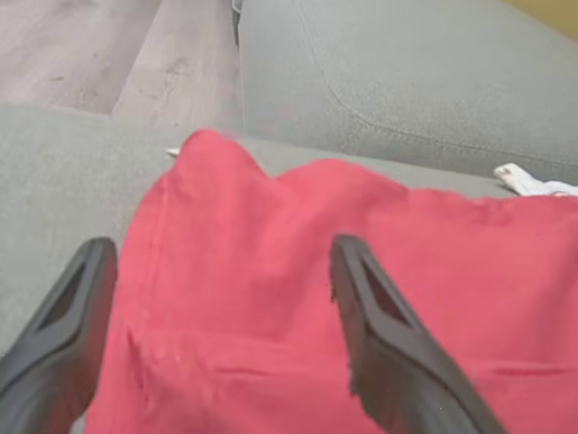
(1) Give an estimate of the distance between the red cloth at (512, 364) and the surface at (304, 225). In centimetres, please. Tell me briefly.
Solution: distance from the red cloth at (512, 364) to the surface at (304, 225) is roughly 9.1 cm
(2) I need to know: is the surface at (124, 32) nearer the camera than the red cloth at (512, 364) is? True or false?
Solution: false
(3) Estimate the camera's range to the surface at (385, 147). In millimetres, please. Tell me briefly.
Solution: The estimated depth of the surface at (385, 147) from the camera is 534 mm.
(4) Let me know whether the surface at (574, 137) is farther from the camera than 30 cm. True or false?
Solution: true
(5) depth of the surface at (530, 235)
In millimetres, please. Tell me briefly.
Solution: Seen from the camera, the surface at (530, 235) lies at a depth of 277 mm.
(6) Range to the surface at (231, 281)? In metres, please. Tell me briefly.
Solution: Looking through the camera, the surface at (231, 281) is about 0.197 m away.
